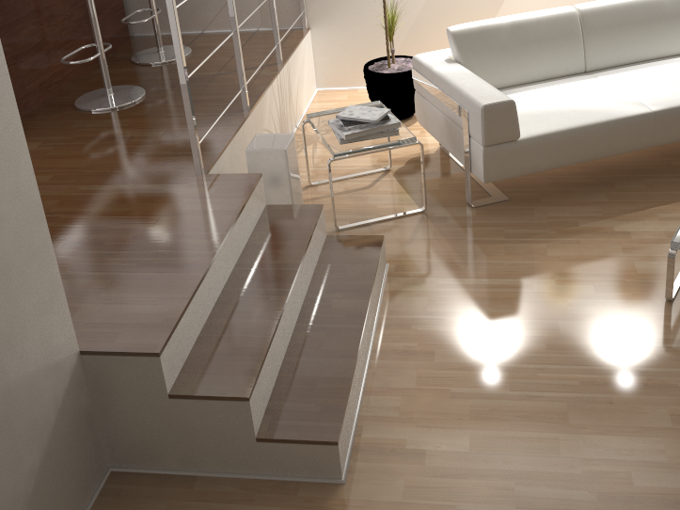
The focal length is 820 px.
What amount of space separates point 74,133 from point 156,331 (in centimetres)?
192

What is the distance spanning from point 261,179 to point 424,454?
53.9 inches

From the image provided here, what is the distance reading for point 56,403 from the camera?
94.6 inches

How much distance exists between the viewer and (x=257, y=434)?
2589 mm

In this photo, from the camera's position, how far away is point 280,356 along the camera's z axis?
2851 millimetres

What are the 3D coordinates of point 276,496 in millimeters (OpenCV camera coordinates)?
(-186, 702, 2582)

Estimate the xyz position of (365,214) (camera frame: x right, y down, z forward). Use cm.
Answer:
(12, -20, 404)

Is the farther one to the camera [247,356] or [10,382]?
[247,356]

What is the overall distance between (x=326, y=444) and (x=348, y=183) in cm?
203

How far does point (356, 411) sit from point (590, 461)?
74 centimetres

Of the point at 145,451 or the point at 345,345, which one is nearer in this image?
the point at 145,451

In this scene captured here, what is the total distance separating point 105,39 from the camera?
17.3ft

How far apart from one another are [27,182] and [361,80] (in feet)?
12.1

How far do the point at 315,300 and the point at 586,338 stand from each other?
39.3 inches

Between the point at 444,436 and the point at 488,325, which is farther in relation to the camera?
the point at 488,325

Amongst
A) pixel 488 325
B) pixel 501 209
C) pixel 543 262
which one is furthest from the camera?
pixel 501 209

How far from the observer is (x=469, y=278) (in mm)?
3473

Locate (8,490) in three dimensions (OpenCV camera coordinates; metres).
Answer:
(-0.83, 0.58, 2.20)

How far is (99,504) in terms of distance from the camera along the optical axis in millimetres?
2622

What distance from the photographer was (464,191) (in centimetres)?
414

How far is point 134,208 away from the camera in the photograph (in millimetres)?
3302

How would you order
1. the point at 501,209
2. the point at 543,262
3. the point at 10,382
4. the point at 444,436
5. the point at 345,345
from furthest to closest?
1. the point at 501,209
2. the point at 543,262
3. the point at 345,345
4. the point at 444,436
5. the point at 10,382

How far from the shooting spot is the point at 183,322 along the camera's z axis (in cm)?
265
